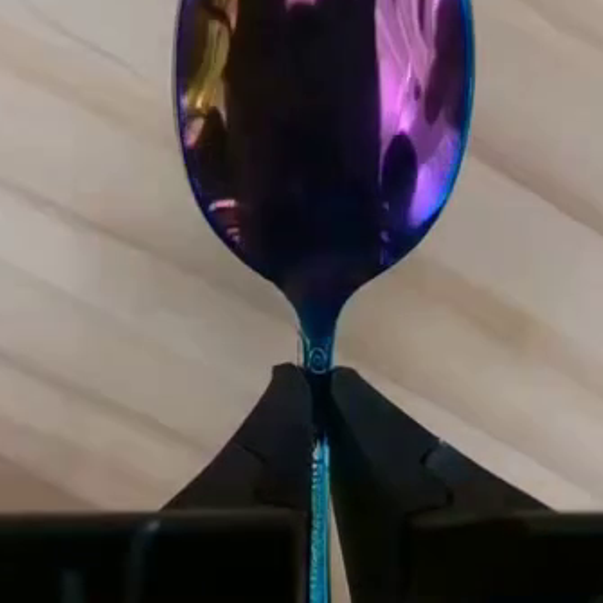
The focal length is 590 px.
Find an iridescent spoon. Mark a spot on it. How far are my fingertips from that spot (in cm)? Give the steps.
Where the fingertips would meet: at (327, 389), depth ≈ 10.9 cm
Iridescent spoon: at (323, 69), depth ≈ 9.5 cm
Ahead = object depth - fingertip depth = 9.5 - 10.9 = -1.4 cm
Right of the fingertips ≈ -0.2 cm
Down from the fingertips ≈ -5.5 cm
Straight-line distance = √(ahead² + right² + down²) = √((-1.4)² + (-0.2)² + (-5.5)²) = 5.7 cm
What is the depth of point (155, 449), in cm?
15.5
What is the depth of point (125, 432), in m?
0.155
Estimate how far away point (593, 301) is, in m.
0.142
